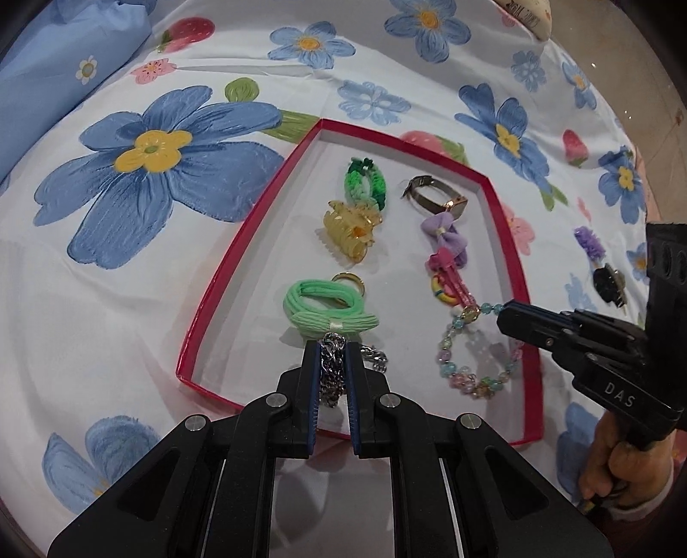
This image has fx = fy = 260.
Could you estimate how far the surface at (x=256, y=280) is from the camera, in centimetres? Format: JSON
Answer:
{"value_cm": 15.9}
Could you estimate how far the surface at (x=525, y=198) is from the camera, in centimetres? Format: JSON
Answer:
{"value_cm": 30.7}
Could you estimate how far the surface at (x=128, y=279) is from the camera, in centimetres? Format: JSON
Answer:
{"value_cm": 13.1}
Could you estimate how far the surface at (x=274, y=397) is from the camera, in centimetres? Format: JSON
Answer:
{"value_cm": 7.9}
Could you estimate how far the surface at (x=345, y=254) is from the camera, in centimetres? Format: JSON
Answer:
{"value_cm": 18.6}
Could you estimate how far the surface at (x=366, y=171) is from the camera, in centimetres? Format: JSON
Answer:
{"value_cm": 24.1}
